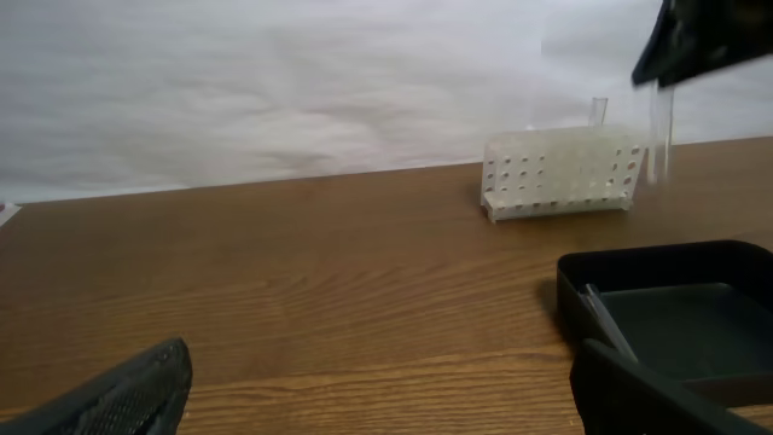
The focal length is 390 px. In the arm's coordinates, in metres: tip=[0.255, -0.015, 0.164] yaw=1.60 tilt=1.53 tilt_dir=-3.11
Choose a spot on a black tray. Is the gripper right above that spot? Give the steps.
Black tray: pixel (685, 294)
Going straight down, the gripper lands: below the image
Gap right in the image ≈ 0.254 m
Gap up in the image ≈ 0.223 m
Image right, in the arm's axes = (cos(yaw), sin(yaw)) = (cos(1.60), sin(1.60)) = (-0.029, 1.000)
Image up, in the arm's axes = (-sin(yaw), cos(yaw)) = (-1.000, -0.029)
Move = gap right × image right + gap up × image up = 0.254 × (-0.029, 1.000) + 0.223 × (-1.000, -0.029) = (-0.230, 0.248) m
Target = tip + move = (0.255, -0.015) + (-0.230, 0.248) = (0.025, 0.233) m
Length of the move = √((-0.230)² + 0.248²) = 0.338 m
Lined up (within 0.02 m)? 0.338 ≥ 0.02, so no
